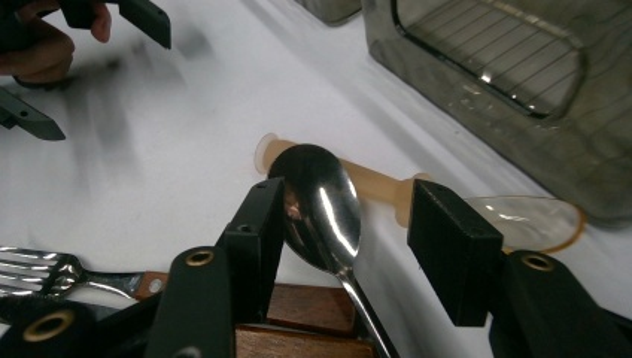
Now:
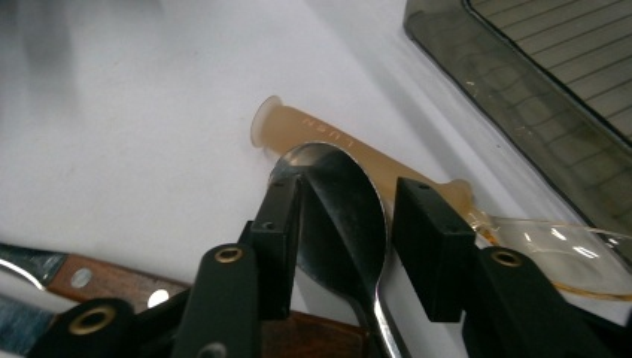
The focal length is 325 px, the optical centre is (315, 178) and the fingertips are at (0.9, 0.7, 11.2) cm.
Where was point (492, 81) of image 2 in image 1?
[439, 85]
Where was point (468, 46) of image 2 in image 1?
[415, 62]
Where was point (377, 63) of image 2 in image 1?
[352, 87]
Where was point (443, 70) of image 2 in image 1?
[405, 82]
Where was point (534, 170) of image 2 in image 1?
[486, 145]
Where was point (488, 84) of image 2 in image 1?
[437, 87]
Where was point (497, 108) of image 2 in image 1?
[449, 104]
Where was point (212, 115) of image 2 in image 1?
[230, 156]
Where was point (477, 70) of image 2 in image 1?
[427, 79]
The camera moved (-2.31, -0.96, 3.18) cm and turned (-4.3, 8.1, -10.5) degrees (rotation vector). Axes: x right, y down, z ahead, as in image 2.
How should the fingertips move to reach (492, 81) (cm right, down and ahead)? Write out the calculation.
Match in image 1: (439, 85)
Lens distortion: small
Corrected for the turn = (439, 85) rotated by (4.3, -8.1, 10.5) degrees = (407, 83)
Disparity in x = 407 - 492 = -85 px
Pixels from centre = 407 - 315 = 92 px
Depth = (focal length × move right - pixels from centre × move ahead) / disparity = (325 × (-2.31) - 92 × 3.18) / (-85) = (-750.75 - 292.56) / (-85) = -1043.31 / (-85) = 12.3 cm
Right of the camera = (x - centre x) × depth / focal length = (492 - 315) × 12.3 / 325 = 6.7 cm
Down from the camera = (y - centre y) × depth / focal length = (81 - 178) × 12.3 / 325 = -3.7 cm
Offset = (right, down, depth) - fingertips = (6.7, -3.7, 12.3) - (0.9, 0.7, 11.2) = (5.8, -4.4, 1.1) cm
Would closing now pinch that exact spot? no
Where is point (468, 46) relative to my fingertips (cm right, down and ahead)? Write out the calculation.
Match in image 1: (415, 62)
Lens distortion: small
Corrected for the turn = (415, 62) rotated by (4.3, -8.1, 10.5) degrees = (390, 55)
Disparity in x = 390 - 468 = -78 px
Pixels from centre = 390 - 315 = 75 px
Depth = (focal length × move right - pixels from centre × move ahead) / disparity = (325 × (-2.31) - 75 × 3.18) / (-78) = (-750.75 - 238.5) / (-78) = -989.25 / (-78) = 12.7 cm
Right of the camera = (x - centre x) × depth / focal length = (468 - 315) × 12.7 / 325 = 6.0 cm
Down from the camera = (y - centre y) × depth / focal length = (46 - 178) × 12.7 / 325 = -5.2 cm
Offset = (right, down, depth) - fingertips = (6.0, -5.2, 12.7) - (0.9, 0.7, 11.2) = (5.1, -5.9, 1.5) cm
Would closing now pinch that exact spot? no
